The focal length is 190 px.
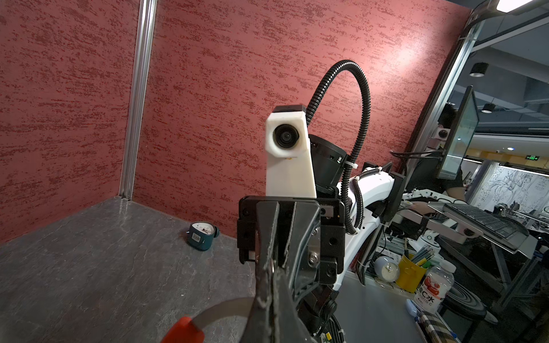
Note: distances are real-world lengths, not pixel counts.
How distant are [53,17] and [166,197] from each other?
0.585 metres

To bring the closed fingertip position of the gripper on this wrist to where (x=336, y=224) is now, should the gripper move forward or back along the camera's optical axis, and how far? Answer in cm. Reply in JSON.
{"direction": "forward", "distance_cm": 8.6}

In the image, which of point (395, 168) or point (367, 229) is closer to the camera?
point (367, 229)

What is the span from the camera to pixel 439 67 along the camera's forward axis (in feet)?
2.100

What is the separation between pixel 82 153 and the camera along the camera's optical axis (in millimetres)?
603

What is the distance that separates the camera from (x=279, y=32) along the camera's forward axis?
2.157 feet

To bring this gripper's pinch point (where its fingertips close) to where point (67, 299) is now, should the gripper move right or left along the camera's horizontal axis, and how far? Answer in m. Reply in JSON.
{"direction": "left", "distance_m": 0.424}

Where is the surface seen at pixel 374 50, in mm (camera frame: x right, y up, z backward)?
(341, 376, -646)

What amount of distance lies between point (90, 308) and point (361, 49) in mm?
968

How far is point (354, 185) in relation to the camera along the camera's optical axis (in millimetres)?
376

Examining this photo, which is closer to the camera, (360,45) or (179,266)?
(179,266)

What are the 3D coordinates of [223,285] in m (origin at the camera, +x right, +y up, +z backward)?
(-0.140, -0.307, -0.550)

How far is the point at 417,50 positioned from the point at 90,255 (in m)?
1.121

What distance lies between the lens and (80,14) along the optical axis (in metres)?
0.489

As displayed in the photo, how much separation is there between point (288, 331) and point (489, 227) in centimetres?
68.2

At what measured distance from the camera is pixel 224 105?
28.49 inches

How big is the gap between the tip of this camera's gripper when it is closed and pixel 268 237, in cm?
4.0

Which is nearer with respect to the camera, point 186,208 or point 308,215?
point 308,215

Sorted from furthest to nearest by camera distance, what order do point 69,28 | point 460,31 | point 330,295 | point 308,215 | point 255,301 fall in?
point 460,31
point 69,28
point 330,295
point 308,215
point 255,301

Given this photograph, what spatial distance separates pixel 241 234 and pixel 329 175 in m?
0.130

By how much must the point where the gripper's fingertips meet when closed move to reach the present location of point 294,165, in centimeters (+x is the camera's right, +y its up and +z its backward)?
(2.1, 5.5, -8.3)

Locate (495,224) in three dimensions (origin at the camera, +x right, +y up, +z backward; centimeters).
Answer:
(62.2, -14.0, -53.6)

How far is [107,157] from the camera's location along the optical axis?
69.6 cm

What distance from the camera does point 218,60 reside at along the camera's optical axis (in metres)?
0.693

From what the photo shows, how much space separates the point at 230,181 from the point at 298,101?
1.288 ft

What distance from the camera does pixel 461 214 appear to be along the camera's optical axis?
1.649 feet

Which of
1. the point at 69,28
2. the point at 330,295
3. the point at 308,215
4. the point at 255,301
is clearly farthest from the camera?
the point at 69,28
